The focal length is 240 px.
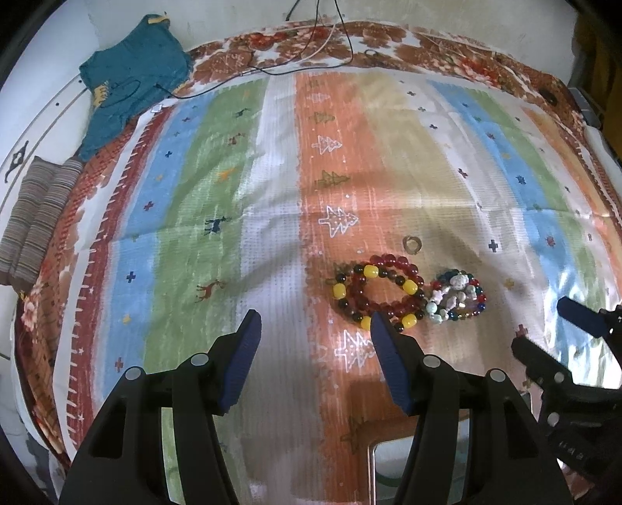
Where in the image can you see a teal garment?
(132, 84)

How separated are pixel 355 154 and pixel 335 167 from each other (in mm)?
39

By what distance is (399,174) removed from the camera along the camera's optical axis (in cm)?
27.9

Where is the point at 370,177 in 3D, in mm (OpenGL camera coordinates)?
(68, 97, -279)

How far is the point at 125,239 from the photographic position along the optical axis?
10.36 inches

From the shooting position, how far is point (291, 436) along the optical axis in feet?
0.510

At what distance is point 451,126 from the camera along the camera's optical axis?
327mm

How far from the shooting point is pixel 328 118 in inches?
13.21

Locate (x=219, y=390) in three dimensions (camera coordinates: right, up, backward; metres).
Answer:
(-0.032, -0.044, -0.065)

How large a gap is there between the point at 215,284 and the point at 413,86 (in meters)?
0.530

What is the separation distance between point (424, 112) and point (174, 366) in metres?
0.523

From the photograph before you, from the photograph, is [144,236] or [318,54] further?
[318,54]

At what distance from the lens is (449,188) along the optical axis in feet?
0.870

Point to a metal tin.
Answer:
(371, 466)

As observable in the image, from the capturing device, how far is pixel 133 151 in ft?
1.180

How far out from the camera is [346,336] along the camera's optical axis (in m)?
0.203

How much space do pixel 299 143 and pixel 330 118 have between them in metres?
0.079

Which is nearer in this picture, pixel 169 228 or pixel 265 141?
pixel 169 228

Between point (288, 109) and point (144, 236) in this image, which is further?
point (288, 109)

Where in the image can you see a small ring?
(412, 245)

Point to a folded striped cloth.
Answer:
(37,218)
